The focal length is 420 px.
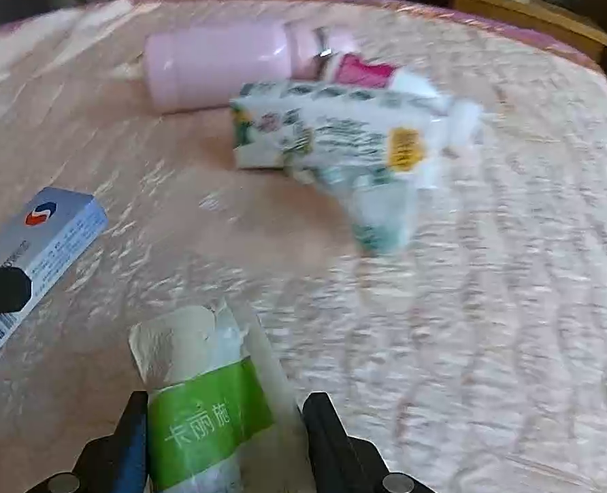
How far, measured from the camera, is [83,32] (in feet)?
1.701

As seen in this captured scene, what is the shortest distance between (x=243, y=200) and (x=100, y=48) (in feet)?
1.328

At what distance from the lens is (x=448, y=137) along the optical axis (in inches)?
10.31

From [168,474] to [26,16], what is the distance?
2.230 metres

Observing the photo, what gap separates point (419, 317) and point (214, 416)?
111mm

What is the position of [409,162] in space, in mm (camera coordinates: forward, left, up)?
(226, -60, 47)

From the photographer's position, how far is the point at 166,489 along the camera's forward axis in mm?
84

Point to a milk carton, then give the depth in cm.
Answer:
[326,135], 22.3 cm

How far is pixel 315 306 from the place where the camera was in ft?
0.596

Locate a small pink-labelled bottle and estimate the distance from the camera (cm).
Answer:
[367, 75], 25.7 cm

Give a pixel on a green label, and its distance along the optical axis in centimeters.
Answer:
(218, 428), 9.5 centimeters

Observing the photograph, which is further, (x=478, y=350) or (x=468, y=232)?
(x=468, y=232)

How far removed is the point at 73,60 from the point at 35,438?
0.488 m

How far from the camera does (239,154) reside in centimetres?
23.9

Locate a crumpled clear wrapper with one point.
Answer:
(381, 210)

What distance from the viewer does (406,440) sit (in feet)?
0.460

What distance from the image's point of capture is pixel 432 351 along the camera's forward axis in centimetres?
16.7

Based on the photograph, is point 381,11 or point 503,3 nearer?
point 381,11

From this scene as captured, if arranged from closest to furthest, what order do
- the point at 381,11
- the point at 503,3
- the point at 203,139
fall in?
1. the point at 203,139
2. the point at 381,11
3. the point at 503,3

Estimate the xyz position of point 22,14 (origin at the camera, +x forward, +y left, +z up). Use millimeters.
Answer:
(1453, 1247, 1182)

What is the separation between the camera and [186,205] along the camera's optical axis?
22.9 cm

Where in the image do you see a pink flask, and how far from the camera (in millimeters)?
(225,64), 277 millimeters
